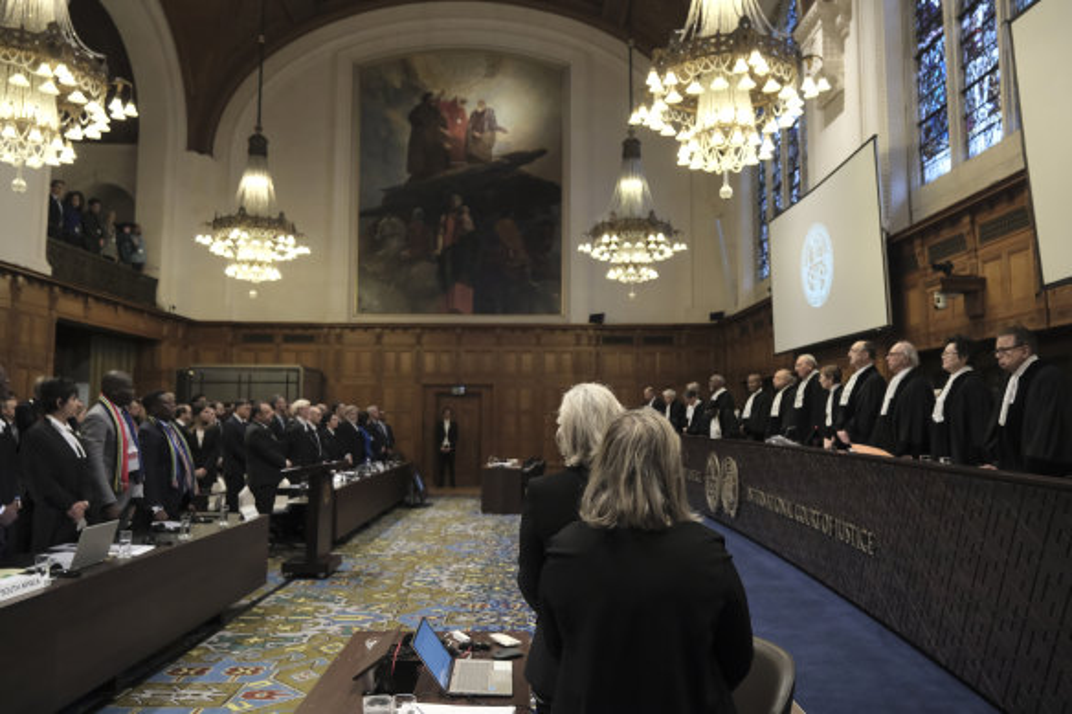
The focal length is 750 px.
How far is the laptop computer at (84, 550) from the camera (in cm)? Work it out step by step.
Opposite edges: (48, 558), (117, 531)
Real span ≈ 35.0 cm
Apparent span = √((117 - 48)² + (558 - 531)²) = 74 px
Distance from the camera = focal length · real span / apparent span = 750 · 35.0 / 74 = 354.7 cm
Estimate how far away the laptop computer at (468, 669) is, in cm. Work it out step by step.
Opposite edges: (412, 644), (512, 694)
Real span ≈ 35.9 cm
Apparent span = √((512 - 412)² + (694 - 644)²) = 112 px
Distance from the camera = focal length · real span / apparent span = 750 · 35.9 / 112 = 240.4 cm
